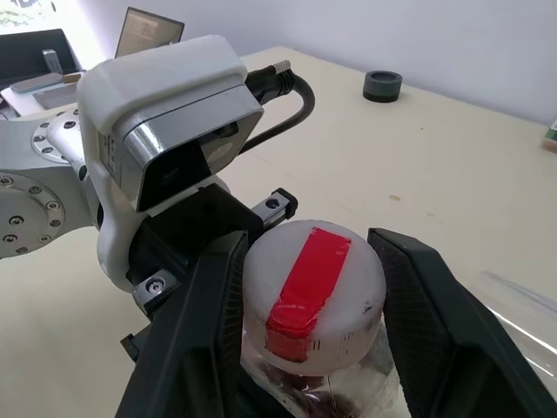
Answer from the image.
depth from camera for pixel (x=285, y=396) 110 millimetres
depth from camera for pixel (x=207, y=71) 92 millimetres
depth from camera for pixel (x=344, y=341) 79 millimetres
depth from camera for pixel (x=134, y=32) 1071 millimetres
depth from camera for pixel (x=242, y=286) 86 millimetres
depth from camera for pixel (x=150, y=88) 84 millimetres
